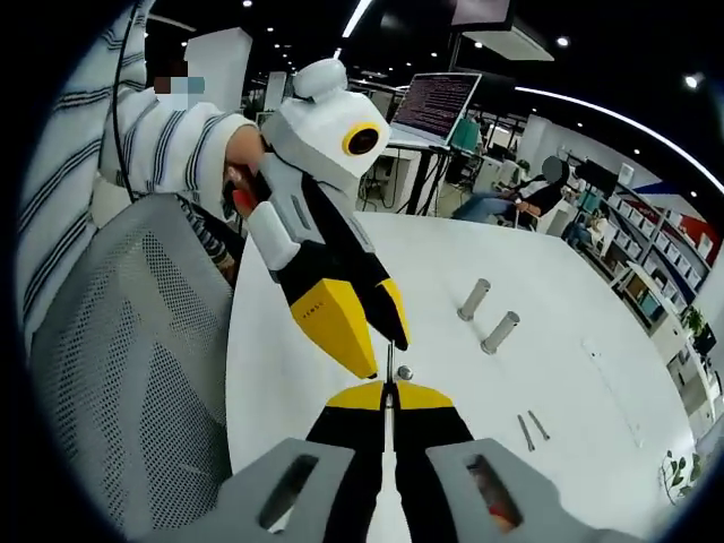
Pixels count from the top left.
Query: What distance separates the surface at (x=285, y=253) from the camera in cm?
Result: 10.4 cm
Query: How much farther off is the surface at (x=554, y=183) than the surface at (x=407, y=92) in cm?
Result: 93.5 cm
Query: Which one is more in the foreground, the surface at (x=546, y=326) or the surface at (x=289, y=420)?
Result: the surface at (x=289, y=420)
